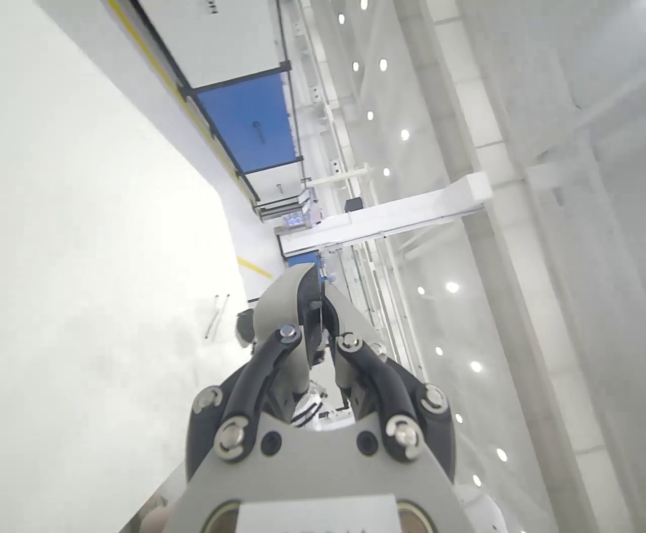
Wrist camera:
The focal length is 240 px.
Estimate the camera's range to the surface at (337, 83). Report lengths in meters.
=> 4.666
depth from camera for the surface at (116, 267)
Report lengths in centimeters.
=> 28.6
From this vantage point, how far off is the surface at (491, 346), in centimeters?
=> 300.9
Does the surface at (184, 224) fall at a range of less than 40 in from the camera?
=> yes
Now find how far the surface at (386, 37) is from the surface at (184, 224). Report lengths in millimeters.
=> 4759
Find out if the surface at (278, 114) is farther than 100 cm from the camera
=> yes
